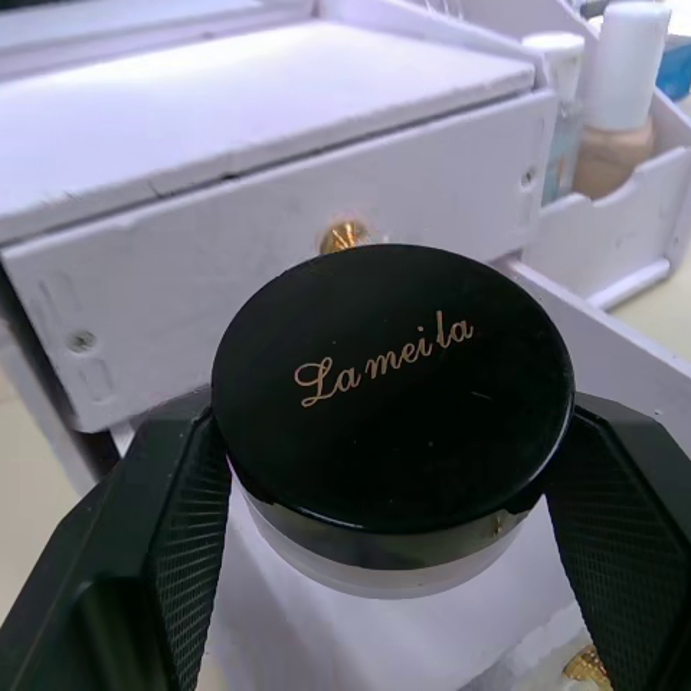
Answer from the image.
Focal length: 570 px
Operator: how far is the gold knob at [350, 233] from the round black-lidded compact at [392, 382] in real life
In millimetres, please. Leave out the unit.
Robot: 70
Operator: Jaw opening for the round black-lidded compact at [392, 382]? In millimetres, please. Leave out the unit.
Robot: 50
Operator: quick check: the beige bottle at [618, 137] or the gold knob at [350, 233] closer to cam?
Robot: gold knob
